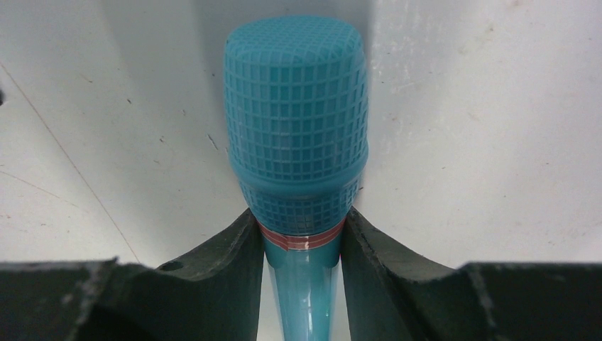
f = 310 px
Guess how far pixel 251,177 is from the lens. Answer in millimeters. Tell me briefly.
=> Measured from the camera, pixel 251,177 is 89 millimeters away.
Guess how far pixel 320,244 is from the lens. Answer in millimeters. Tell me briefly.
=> Measured from the camera, pixel 320,244 is 110 millimeters away.
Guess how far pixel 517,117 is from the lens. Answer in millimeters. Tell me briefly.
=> Measured from the camera, pixel 517,117 is 120 millimeters away.
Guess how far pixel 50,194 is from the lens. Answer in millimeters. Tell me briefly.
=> Measured from the camera, pixel 50,194 is 148 millimeters away.
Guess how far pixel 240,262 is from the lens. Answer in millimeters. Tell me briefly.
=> Measured from the camera, pixel 240,262 is 84 millimeters away.
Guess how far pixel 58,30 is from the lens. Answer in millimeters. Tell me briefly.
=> Measured from the camera, pixel 58,30 is 102 millimeters away.
